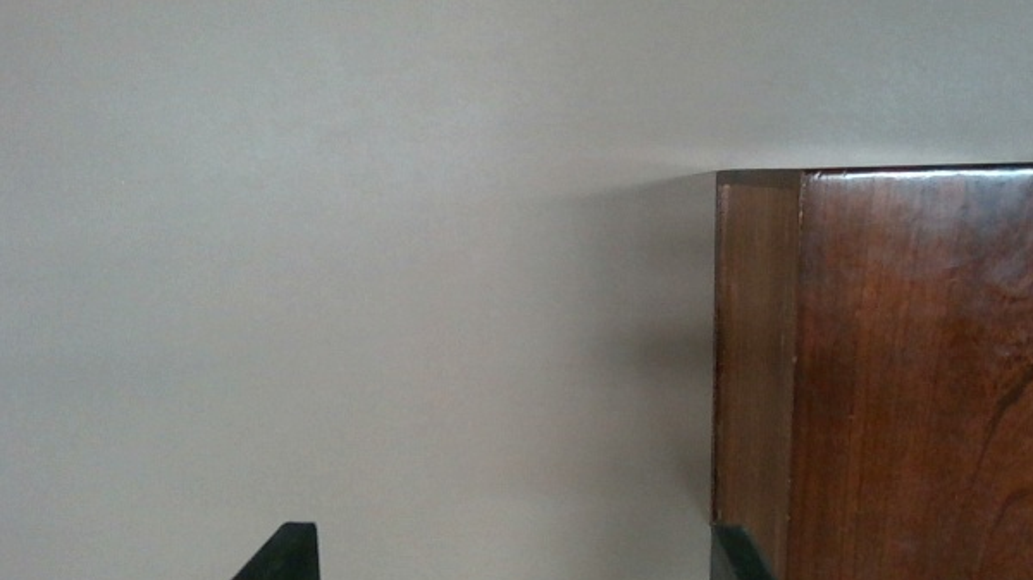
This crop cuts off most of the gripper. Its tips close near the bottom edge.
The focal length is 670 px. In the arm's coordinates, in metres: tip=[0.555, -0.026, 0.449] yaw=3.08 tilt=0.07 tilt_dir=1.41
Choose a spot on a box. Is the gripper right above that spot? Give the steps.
Box: at (930, 424)
Going straight down, the gripper lands at: (549, 298)
Offset right in the image ≈ 0.240 m
Offset up in the image ≈ -0.052 m
Image right, in the arm's axes = (cos(yaw), sin(yaw)) = (cos(3.08), sin(3.08)) = (-0.998, 0.062)
Image up, in the arm's axes = (-sin(yaw), cos(yaw)) = (-0.062, -0.998)
Move = offset right × image right + offset up × image up = 0.240 × (-0.998, 0.062) + (-0.052) × (-0.062, -0.998) = (-0.236, 0.067) m
New position = tip + move = (0.555, -0.026) + (-0.236, 0.067) = (0.319, 0.041) m
Distance to move = √((-0.236)² + 0.067²) = 0.245 m
Lined up (within 0.02 m)? 0.245 ≥ 0.02, so no
